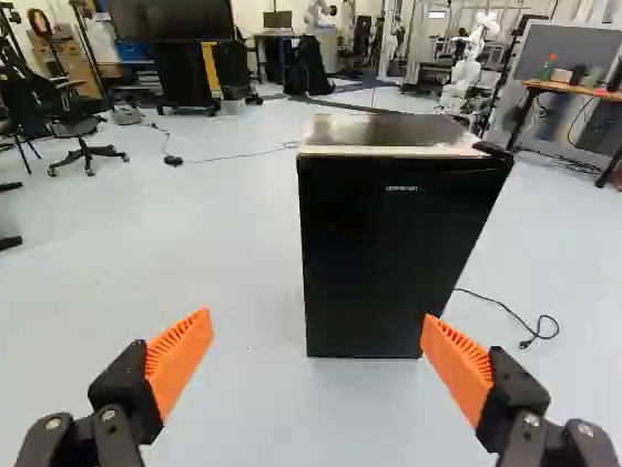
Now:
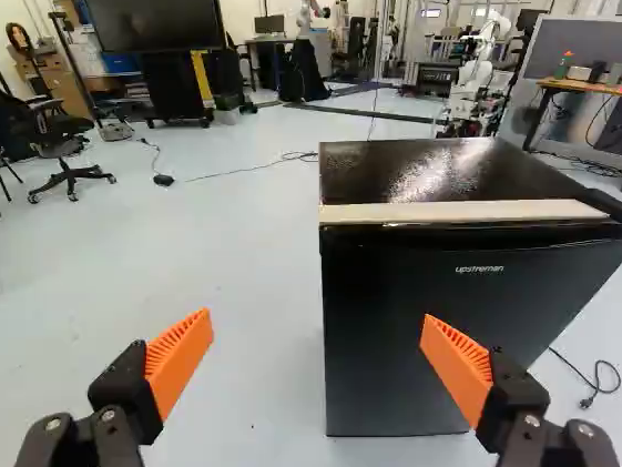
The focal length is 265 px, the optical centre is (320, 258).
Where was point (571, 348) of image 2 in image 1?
[520, 305]
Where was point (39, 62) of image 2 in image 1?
[57, 47]
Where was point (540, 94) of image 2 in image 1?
[526, 95]
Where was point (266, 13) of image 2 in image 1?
[275, 9]
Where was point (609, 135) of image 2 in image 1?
[588, 135]
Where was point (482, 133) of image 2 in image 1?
[470, 127]
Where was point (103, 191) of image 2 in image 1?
[117, 168]
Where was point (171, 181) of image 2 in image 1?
[180, 162]
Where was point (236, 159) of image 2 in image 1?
[241, 145]
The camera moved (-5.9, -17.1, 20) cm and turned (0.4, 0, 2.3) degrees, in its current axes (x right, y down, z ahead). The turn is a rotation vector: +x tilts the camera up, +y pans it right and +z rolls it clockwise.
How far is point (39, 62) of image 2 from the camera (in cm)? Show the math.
Same point in image 1: (57, 47)
Lens distortion: too large to triangulate
Depth by eye ≈ 369.0 cm
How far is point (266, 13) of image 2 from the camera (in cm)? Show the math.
Same point in image 1: (275, 9)
Lens distortion: small
With the camera's turn undone = (275, 9) rotated by (-0.4, 0, -2.3) degrees = (265, 14)
Parallax in x = 265 − 266 = -1 px, too small to triangulate
Depth by eye ≈ 545.5 cm
